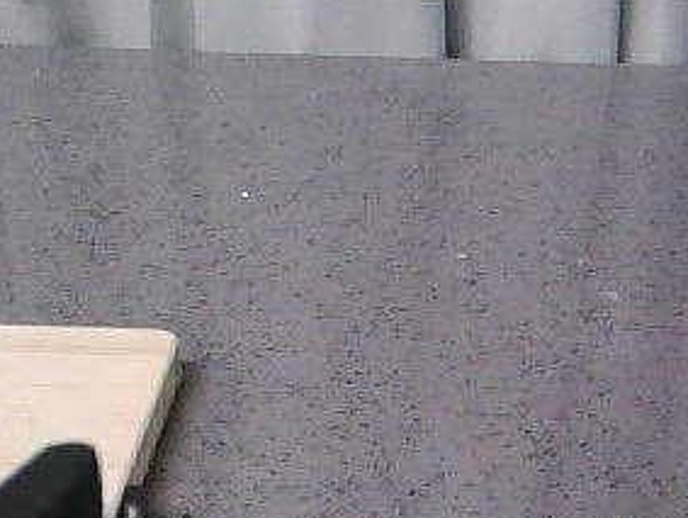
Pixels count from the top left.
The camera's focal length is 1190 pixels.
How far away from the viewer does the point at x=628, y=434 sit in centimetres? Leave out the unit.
43.0
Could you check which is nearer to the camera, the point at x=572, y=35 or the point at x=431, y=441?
point at x=431, y=441
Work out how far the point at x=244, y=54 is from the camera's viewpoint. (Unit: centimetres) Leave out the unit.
75.5
